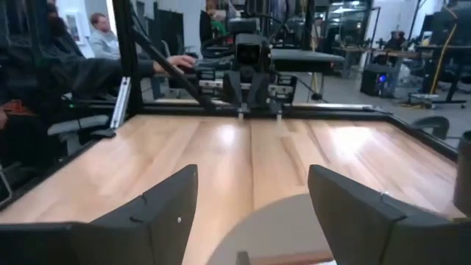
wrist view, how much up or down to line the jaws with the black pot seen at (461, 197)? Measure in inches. down by 5.4 inches
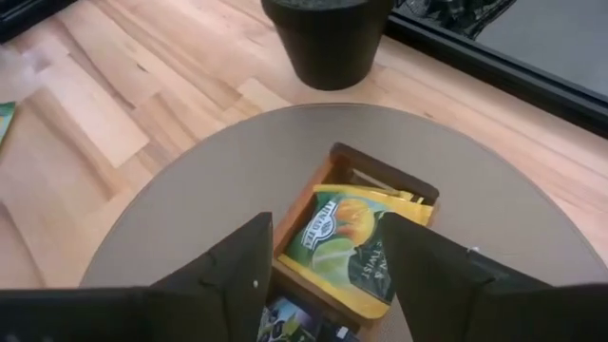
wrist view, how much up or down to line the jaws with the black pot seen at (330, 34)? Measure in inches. up by 2.8 inches
